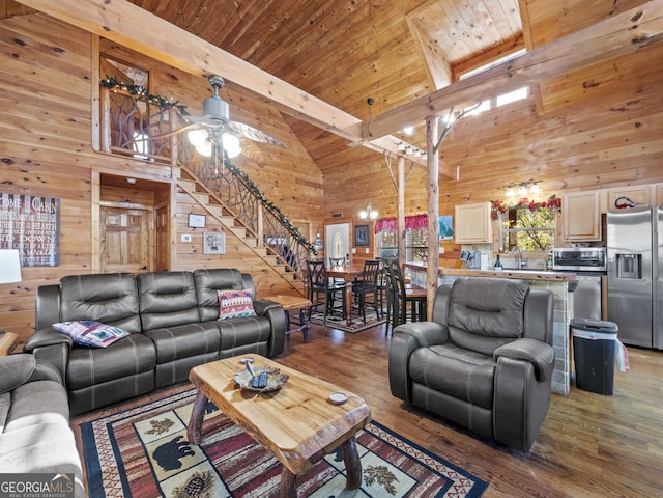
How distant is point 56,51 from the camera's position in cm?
409

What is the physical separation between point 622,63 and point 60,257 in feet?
28.2

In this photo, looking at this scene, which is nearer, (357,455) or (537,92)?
(357,455)

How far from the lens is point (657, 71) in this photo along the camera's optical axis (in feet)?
14.0

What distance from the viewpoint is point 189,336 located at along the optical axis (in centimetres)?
289

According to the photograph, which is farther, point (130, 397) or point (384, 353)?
point (384, 353)

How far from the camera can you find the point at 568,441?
2012 millimetres

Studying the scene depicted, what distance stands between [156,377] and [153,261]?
11.9ft

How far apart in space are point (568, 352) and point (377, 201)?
582 centimetres

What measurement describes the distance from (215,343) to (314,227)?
21.2ft

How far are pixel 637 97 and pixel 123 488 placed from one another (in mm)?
7406

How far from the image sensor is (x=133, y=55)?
559 centimetres

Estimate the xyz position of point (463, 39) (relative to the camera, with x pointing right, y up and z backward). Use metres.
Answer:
(2.35, 3.71, -5.21)

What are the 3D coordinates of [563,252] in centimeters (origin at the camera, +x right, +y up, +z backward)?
(361, -6, -458)

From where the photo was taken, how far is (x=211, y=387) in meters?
1.80

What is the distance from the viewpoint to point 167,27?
2.42 m

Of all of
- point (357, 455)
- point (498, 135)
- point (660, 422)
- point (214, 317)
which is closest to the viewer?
point (357, 455)

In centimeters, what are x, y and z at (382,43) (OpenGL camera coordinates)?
(97, 388, -554)

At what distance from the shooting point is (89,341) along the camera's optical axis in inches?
97.3

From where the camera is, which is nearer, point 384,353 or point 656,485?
point 656,485

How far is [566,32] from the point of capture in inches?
166

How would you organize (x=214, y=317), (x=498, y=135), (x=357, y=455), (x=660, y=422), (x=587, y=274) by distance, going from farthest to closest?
(x=498, y=135)
(x=587, y=274)
(x=214, y=317)
(x=660, y=422)
(x=357, y=455)

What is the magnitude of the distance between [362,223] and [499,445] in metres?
6.72
